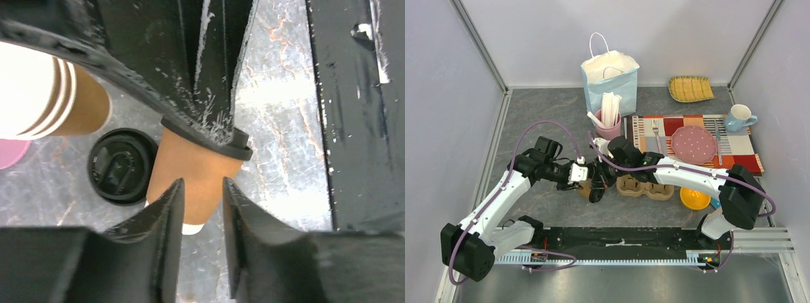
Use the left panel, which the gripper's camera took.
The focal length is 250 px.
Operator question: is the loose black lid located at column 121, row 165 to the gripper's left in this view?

Yes.

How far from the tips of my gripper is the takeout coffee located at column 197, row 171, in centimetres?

5 cm.

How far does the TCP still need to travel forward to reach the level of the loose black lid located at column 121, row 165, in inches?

3 in.

